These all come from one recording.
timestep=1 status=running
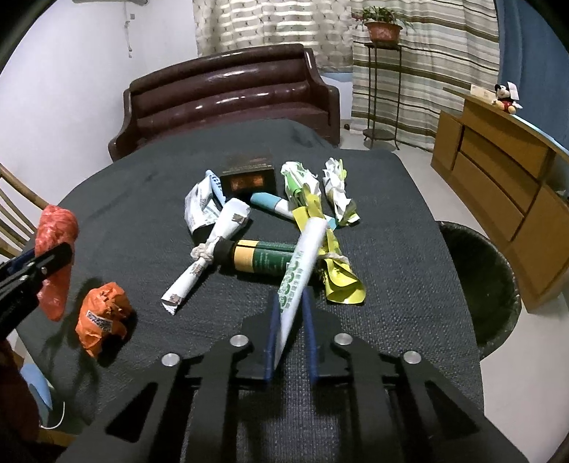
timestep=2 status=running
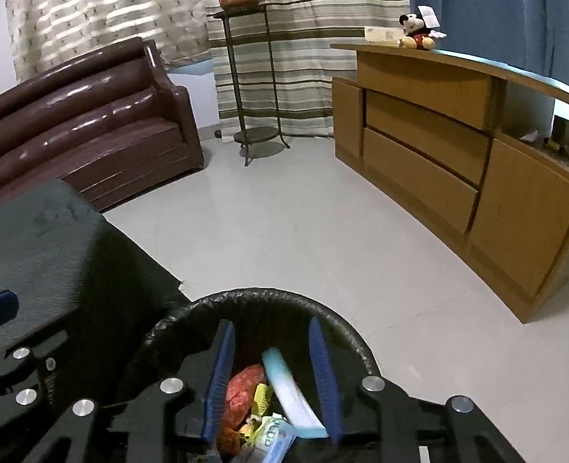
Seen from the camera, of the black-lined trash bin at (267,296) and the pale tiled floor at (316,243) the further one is the pale tiled floor.
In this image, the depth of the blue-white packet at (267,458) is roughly 21.6 cm.
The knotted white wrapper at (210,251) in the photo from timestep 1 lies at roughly 16.4 cm from the camera.
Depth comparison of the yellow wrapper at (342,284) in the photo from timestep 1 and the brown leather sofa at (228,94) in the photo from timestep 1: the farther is the brown leather sofa.
